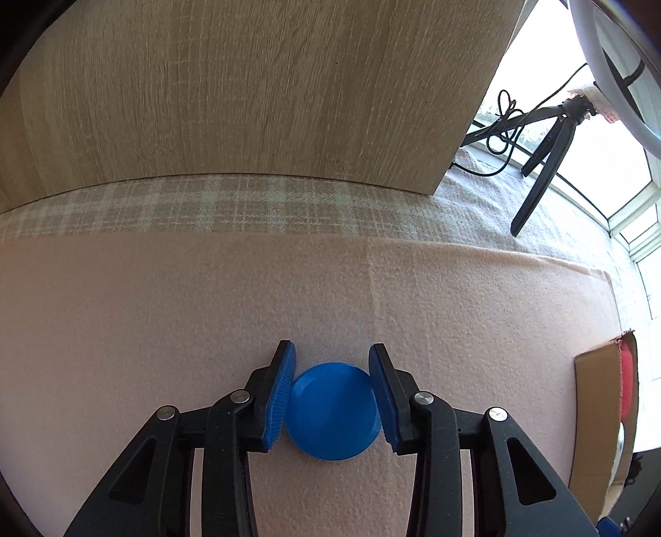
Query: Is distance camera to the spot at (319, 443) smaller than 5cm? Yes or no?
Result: no
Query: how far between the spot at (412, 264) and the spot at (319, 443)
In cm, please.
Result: About 12cm, straight-line.
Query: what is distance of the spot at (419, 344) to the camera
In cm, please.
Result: Somewhere near 14cm.
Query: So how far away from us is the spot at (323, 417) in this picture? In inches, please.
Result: Around 4in.
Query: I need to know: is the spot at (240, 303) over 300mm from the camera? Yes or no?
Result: no
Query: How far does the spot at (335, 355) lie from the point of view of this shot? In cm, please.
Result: I'd say 13cm.
